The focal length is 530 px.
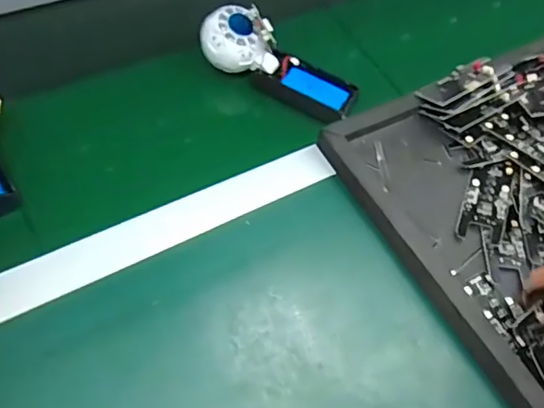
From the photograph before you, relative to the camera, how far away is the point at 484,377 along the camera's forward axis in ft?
1.386

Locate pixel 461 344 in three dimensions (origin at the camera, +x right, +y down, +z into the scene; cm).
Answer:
(15.8, 11.7, 43.3)

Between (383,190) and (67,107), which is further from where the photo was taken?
(67,107)

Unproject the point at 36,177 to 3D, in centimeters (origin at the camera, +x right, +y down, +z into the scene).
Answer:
(-23.9, -2.7, 55.5)

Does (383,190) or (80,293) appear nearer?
(80,293)

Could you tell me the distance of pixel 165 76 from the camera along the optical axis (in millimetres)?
635

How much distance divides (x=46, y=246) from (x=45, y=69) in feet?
0.652

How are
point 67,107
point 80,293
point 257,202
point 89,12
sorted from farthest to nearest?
point 89,12 > point 67,107 > point 257,202 > point 80,293

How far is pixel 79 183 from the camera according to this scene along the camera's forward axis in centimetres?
57.8

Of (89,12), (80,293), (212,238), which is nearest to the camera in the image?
(80,293)

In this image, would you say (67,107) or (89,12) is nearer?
(67,107)

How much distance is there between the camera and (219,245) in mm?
460

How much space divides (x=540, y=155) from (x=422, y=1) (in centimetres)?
81.3

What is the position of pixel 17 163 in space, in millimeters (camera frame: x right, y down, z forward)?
(-254, -40, 546)

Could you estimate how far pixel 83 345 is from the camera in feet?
1.296

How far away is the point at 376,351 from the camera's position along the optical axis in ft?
1.403

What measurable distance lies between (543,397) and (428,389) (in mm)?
86

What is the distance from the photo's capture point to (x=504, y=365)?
40.5 centimetres

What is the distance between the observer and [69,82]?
1.970 ft

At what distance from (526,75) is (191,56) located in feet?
1.246

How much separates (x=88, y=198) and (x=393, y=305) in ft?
1.123

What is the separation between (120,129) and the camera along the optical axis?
0.611m

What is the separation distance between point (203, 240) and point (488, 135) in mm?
301
